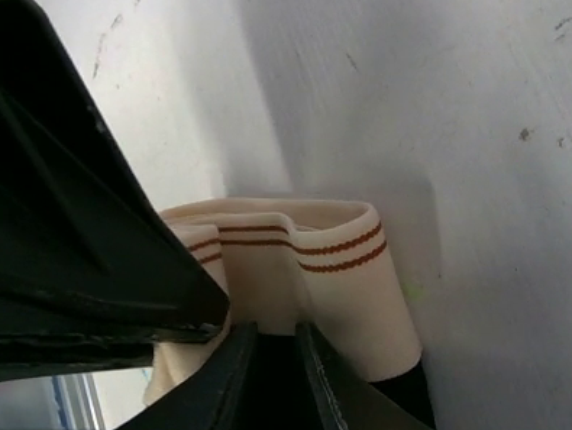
How far from the camera would you say the spot at (509, 194) is?
=> 10.5 cm.
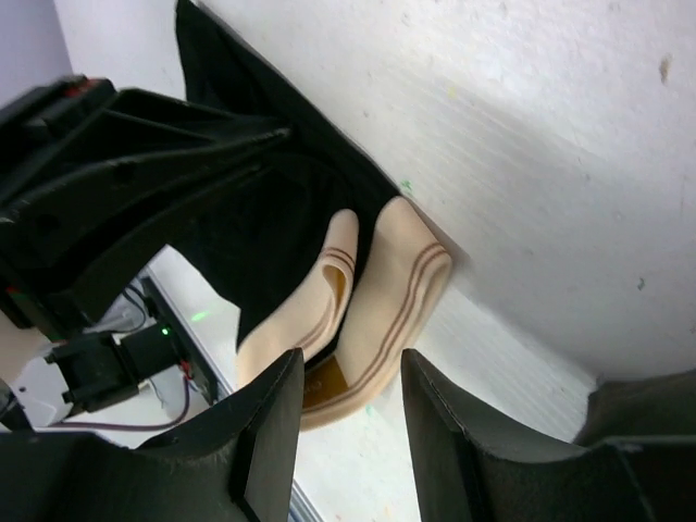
How far from the camera would you say the spot at (191, 344) is?
=> 54.5 cm.
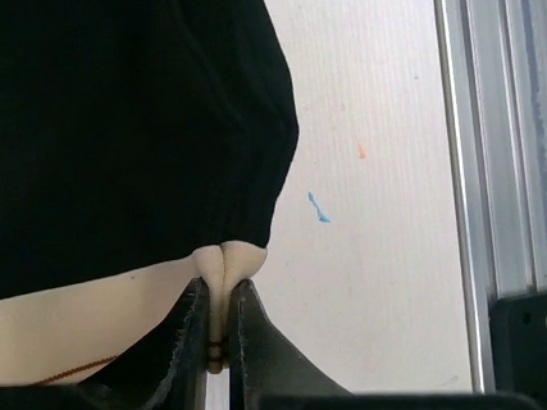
How far from the camera would you say the spot at (292, 96) is?
=> 21.7 cm.
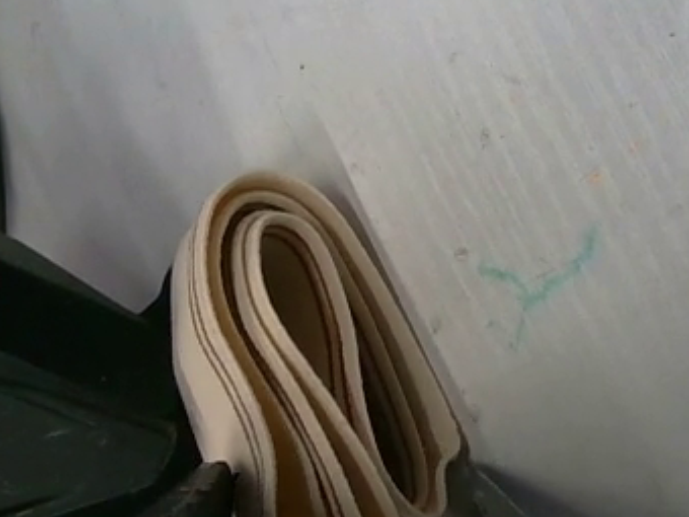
How far from the camera would you say the spot at (384, 378) is?
=> 14.6 cm.
